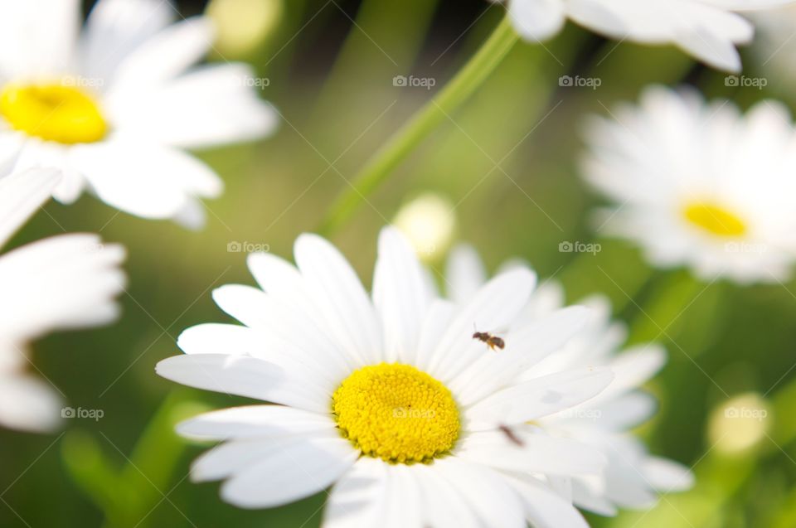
How long is the white daisy petal near column 243, row 379 from one end to the other?
-> 19 millimeters
Please work out how wide the yellow pollen disc near column 396, row 413 is.
A. 30 millimeters
B. 15 millimeters
-> B
ok so the out-of-focus daisy near column 599, row 410 and the white daisy petal near column 243, row 379, which one is further away from the camera in this shot
A. the out-of-focus daisy
B. the white daisy petal
-> A
